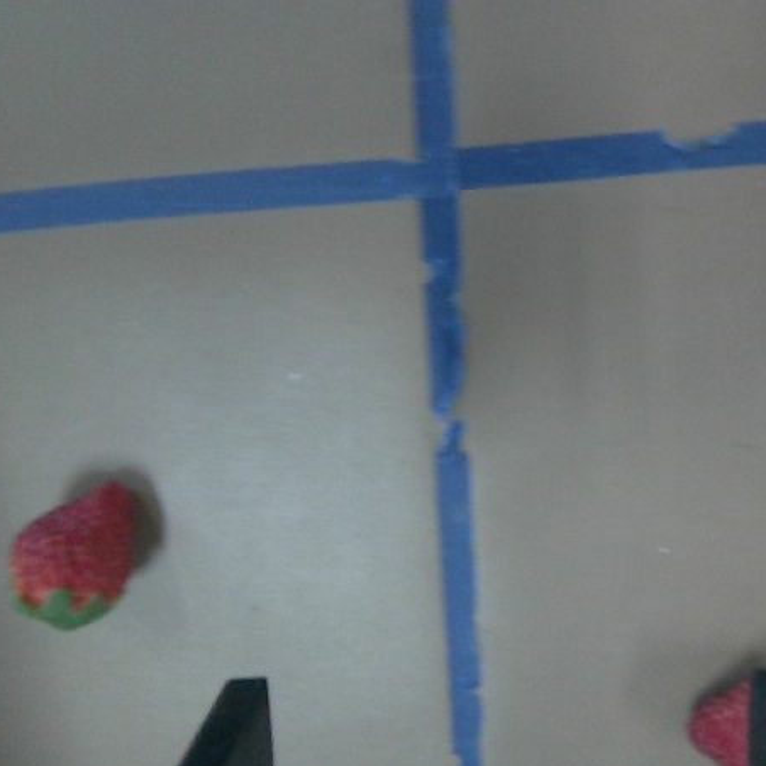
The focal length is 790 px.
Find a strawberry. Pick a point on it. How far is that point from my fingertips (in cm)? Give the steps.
Where the fingertips would meet: pixel (504, 692), depth ≈ 16.0 cm
Strawberry: pixel (72, 558), depth ≈ 20.7 cm
Ahead = object depth - fingertip depth = 20.7 - 16.0 = 4.7 cm
Right of the fingertips ≈ -11.0 cm
Down from the fingertips ≈ -1.9 cm
Straight-line distance = √(ahead² + right² + down²) = √(4.7² + (-11.0)² + (-1.9)²) = 12.1 cm
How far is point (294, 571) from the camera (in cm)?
22.5
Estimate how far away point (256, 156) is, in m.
0.19
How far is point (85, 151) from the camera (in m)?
0.20
